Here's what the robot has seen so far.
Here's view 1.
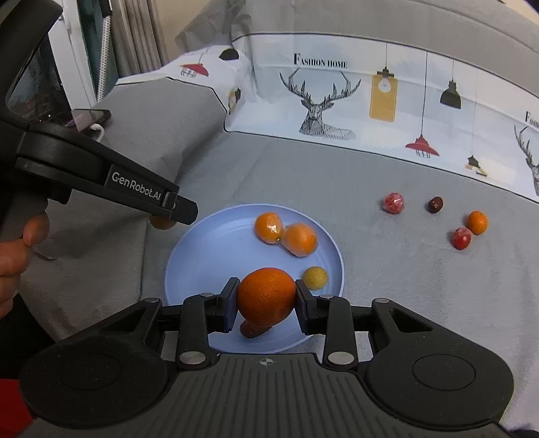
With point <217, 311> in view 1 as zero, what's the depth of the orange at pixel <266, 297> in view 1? ~2.3cm.
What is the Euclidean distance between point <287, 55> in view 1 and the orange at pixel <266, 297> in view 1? ~59.1cm.
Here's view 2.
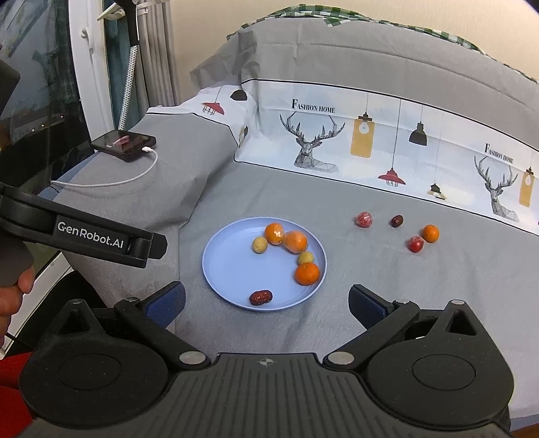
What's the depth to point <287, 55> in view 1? ~50.6cm.
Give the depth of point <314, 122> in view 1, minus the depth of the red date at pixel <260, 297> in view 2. 19.0cm.
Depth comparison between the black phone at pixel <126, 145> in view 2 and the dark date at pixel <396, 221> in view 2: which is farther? The dark date.
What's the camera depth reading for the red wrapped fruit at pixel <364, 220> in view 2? ~48.6cm.
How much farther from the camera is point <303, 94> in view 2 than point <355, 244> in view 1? 35.0cm.
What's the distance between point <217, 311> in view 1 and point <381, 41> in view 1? ~61.9cm.
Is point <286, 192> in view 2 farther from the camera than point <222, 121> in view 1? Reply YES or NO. YES.
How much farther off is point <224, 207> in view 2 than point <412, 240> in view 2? ~10.9cm.
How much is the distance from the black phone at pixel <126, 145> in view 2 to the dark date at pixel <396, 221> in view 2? ~56.4cm.
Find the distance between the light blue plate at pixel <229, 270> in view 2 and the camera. ~40.6cm.
